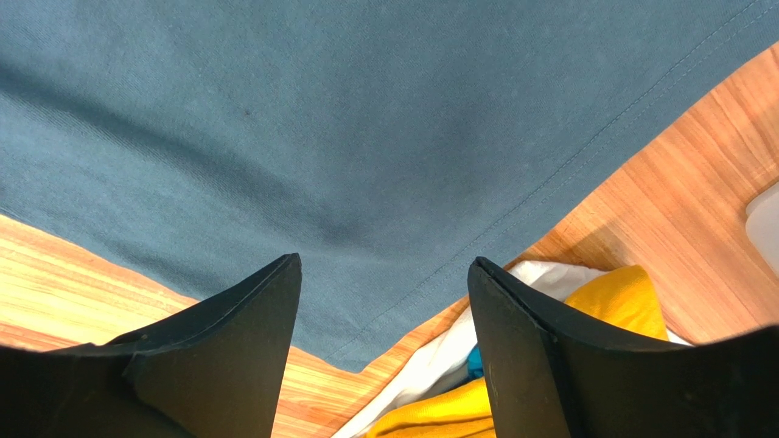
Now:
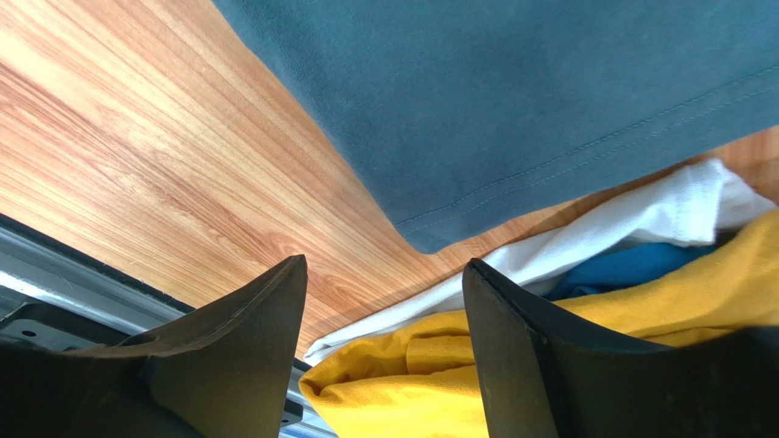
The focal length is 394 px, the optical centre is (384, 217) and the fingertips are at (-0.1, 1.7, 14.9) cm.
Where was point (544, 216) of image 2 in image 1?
[435, 322]
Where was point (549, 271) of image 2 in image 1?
[453, 363]
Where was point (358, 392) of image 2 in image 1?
out of view
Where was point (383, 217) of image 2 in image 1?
[314, 358]
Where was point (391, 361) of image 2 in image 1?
out of view
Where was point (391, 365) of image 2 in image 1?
out of view
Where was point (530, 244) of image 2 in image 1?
[434, 344]
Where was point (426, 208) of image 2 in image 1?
[338, 345]
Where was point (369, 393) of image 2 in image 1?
out of view
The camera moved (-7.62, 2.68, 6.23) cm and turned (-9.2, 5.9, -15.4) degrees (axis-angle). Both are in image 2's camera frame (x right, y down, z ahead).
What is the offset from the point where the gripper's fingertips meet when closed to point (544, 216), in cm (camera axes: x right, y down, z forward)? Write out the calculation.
In image 1: (435, 322)
Lens distortion: small
With the camera's turn undone = (435, 322) rotated by (9.2, -5.9, 15.4) degrees = (373, 261)
Parallax in x = 373 - 544 = -171 px
Pixels from centre = 373 - 384 = -11 px
Depth = (focal length · move right - pixels from centre · move ahead) / parallax = (394 · (-7.62) - (-11) · 6.23) / (-171) = (-3002.28 - (-68.53)) / (-171) = -2933.75 / (-171) = 17.2 cm
Right of the camera = (x - centre x) · depth / focal length = (544 - 384) · 17.2 / 394 = 7.0 cm
Down from the camera = (y - centre y) · depth / focal length = (216 - 217) · 17.2 / 394 = 0.0 cm
From the fingertips = (right, down, depth) - fingertips = (7.0, 0.0, 17.2) - (-0.1, 1.7, 14.9) = (7.1, -1.7, 2.3) cm
Is that point where the fingertips would close? no
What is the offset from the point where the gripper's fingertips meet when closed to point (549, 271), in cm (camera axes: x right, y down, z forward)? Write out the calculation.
In image 1: (453, 363)
Lens distortion: small
With the camera's turn undone = (453, 363) rotated by (9.2, -5.9, 15.4) degrees = (379, 301)
Parallax in x = 379 - 549 = -170 px
Pixels from centre = 379 - 384 = -5 px
Depth = (focal length · move right - pixels from centre · move ahead) / parallax = (394 · (-7.62) - (-5) · 6.23) / (-170) = (-3002.28 - (-31.15)) / (-170) = -2971.13 / (-170) = 17.5 cm
Right of the camera = (x - centre x) · depth / focal length = (549 - 384) · 17.5 / 394 = 7.3 cm
Down from the camera = (y - centre y) · depth / focal length = (271 - 217) · 17.5 / 394 = 2.4 cm
From the fingertips = (right, down, depth) - fingertips = (7.3, 2.4, 17.5) - (-0.1, 1.7, 14.9) = (7.4, 0.7, 2.6) cm
Is that point where the fingertips would close? no
